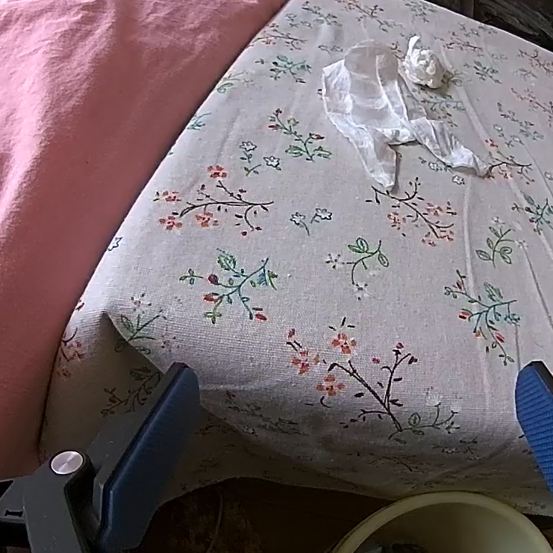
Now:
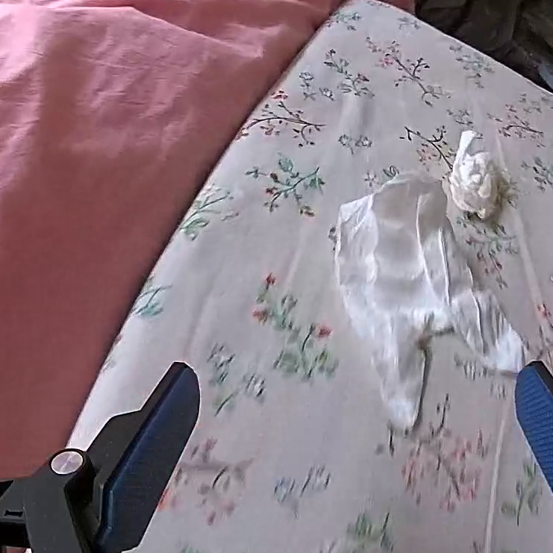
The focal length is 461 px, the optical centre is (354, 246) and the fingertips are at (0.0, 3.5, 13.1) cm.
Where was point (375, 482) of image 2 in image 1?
[367, 219]
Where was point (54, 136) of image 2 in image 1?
[125, 32]
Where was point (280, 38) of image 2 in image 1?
out of view
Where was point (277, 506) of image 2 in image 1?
[293, 228]
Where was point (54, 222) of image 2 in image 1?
[130, 74]
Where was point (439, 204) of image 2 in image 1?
[392, 63]
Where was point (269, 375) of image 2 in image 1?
[282, 156]
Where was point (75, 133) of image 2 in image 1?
[138, 33]
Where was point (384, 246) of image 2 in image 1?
[356, 88]
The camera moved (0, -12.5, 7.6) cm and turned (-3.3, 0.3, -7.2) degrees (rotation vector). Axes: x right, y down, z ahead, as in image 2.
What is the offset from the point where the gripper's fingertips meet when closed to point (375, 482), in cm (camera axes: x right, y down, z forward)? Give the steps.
In image 1: (367, 219)
Lens distortion: too large to triangulate
Estimated depth ≈ 17.2 cm
Right of the camera ≈ 0.8 cm
Down from the camera ≈ 9.7 cm
From the fingertips = (right, down, depth) − fingertips = (0.8, 9.7, 17.2) − (0.0, 3.5, 13.1) = (0.8, 6.2, 4.1) cm
Between the fingers? no
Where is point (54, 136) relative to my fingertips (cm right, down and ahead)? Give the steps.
In image 1: (125, 32)
Lens distortion: too large to triangulate
Estimated depth ≈ 16.7 cm
Right of the camera ≈ -13.2 cm
Down from the camera ≈ -4.8 cm
From the fingertips = (right, down, depth) − fingertips = (-13.2, -4.8, 16.7) − (0.0, 3.5, 13.1) = (-13.2, -8.3, 3.6) cm
Between the fingers? no
